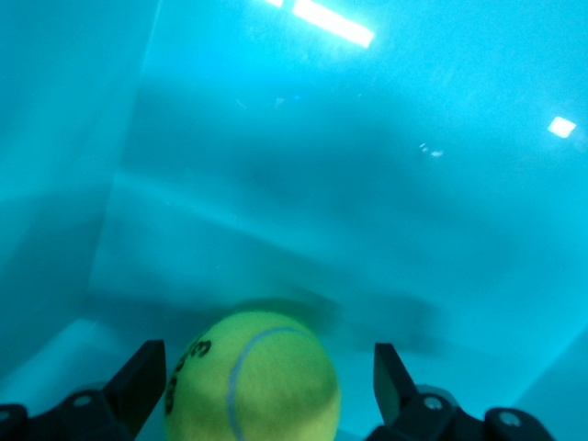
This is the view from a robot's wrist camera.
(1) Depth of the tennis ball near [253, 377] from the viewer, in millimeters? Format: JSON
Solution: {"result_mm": 127}
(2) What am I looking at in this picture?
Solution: A yellow-green tennis ball sits between two black gripper fingers inside a shiny blue container.
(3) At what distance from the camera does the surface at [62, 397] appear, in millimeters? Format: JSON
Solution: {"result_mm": 164}
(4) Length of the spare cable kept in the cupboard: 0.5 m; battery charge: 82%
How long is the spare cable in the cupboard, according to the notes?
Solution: The spare cable is 0.5 m long.
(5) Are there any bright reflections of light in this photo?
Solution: Yes, there are bright white reflections near the top and on the right.
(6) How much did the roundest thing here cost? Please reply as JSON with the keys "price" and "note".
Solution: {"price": null, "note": "The photo can't show what it cost."}
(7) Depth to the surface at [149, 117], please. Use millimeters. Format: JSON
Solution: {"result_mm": 131}
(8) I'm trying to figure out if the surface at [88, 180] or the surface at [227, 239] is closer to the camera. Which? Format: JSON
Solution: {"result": "surface at [88, 180]"}
